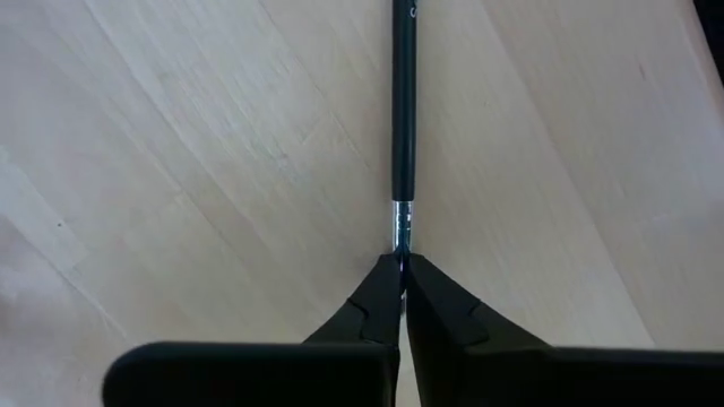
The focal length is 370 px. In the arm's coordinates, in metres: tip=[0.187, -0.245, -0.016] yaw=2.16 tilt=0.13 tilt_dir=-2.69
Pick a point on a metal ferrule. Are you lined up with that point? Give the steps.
Metal ferrule: at (401, 222)
Going straight down, the gripper lands at: (399, 270)
Gap right in the image ≈ 0.000 m
Gap up in the image ≈ 0.016 m
Image right, in the arm's axes = (cos(yaw), sin(yaw)) = (cos(2.16), sin(2.16)) = (-0.556, 0.831)
Image up, in the arm's axes = (-sin(yaw), cos(yaw)) = (-0.831, -0.556)
Move = gap right × image right + gap up × image up = 0.000 × (-0.556, 0.831) + 0.016 × (-0.831, -0.556) = (-0.013, -0.009) m
Goal = tip + move = (0.187, -0.245) + (-0.013, -0.009) = (0.174, -0.254) m
Distance to move = √((-0.013)² + (-0.009)²) = 0.016 m
Lined up (within 0.02 m)? 0.016 < 0.02, so yes
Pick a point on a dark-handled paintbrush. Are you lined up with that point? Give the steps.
Dark-handled paintbrush: at (405, 102)
Going straight down, the gripper lands at: (399, 270)
Gap right in the image ≈ 0.001 m
Gap up in the image ≈ 0.048 m
Image right, in the arm's axes = (cos(yaw), sin(yaw)) = (cos(2.16), sin(2.16)) = (-0.556, 0.831)
Image up, in the arm's axes = (-sin(yaw), cos(yaw)) = (-0.831, -0.556)
Move = gap right × image right + gap up × image up = 0.001 × (-0.556, 0.831) + 0.048 × (-0.831, -0.556) = (-0.040, -0.026) m
Goal = tip + move = (0.187, -0.245) + (-0.040, -0.026) = (0.147, -0.271) m
Distance to move = √((-0.040)² + (-0.026)²) = 0.048 m
Lined up (within 0.02 m)? 0.048 ≥ 0.02, so no
